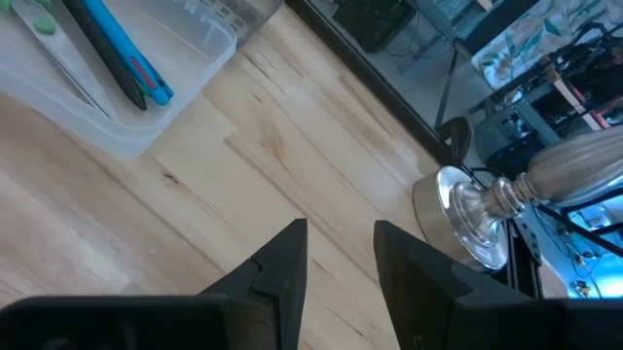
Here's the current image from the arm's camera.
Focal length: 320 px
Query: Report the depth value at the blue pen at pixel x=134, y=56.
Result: 205 mm
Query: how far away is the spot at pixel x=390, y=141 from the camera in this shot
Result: 392 mm
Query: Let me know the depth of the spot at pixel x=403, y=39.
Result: 3077 mm
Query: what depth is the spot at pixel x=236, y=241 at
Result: 206 mm
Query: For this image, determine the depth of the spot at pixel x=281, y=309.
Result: 62 mm
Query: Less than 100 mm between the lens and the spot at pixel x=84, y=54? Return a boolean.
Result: False
